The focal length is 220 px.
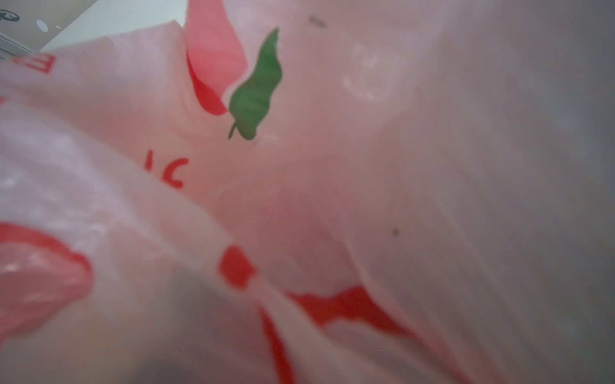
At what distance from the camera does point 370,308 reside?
0.437ft

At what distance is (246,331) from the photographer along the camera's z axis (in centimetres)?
8.1

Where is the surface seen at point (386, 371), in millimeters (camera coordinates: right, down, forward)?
(23, 50, 63)

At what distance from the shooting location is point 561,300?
0.10 meters

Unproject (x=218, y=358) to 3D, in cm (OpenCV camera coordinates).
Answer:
(-2.6, 4.7, 6.3)

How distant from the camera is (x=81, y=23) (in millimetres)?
334

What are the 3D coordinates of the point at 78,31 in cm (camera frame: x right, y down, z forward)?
(-35.2, -22.7, 33.1)

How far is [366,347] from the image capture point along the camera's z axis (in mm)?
81

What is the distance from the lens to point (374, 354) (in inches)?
2.83

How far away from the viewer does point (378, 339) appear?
7.1 cm

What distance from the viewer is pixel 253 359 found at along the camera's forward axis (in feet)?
0.42

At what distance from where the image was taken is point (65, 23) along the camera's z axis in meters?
0.35
